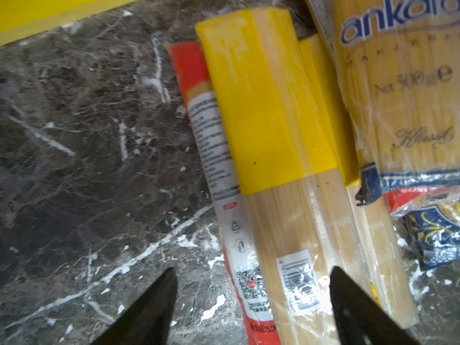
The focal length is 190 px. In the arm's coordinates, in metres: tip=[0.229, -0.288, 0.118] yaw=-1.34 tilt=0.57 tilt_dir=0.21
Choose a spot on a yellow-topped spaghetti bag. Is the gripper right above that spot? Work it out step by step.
Yellow-topped spaghetti bag: at (267, 120)
Where the gripper would land: (248, 240)
Gap right in the picture ≈ 0.015 m
Gap up in the picture ≈ 0.089 m
Picture right, in the arm's axes = (cos(yaw), sin(yaw)) = (cos(-1.34), sin(-1.34)) = (0.229, -0.973)
Picture up, in the arm's axes = (-sin(yaw), cos(yaw)) = (0.973, 0.229)
Move = gap right · picture right + gap up · picture up = 0.015 · (0.229, -0.973) + 0.089 · (0.973, 0.229) = (0.090, 0.006) m
New position = tip + move = (0.229, -0.288) + (0.090, 0.006) = (0.319, -0.282) m
Distance to move = √(0.090² + 0.006²) = 0.090 m
Lined up (within 0.02 m)? 0.090 ≥ 0.02, so no
